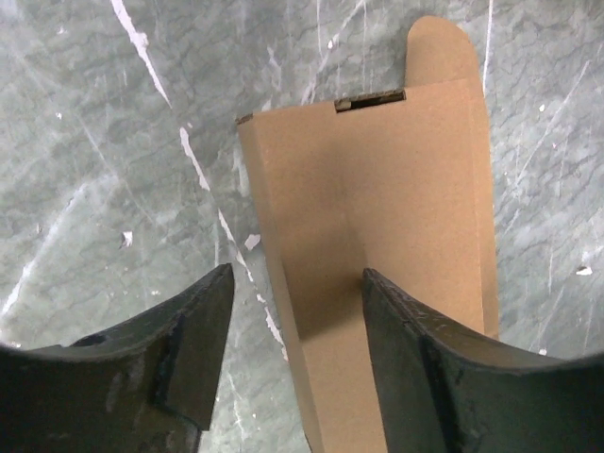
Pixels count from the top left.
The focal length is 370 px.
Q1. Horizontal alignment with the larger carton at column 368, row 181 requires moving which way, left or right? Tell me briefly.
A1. Right.

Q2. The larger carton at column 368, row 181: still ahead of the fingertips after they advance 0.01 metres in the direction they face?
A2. Yes

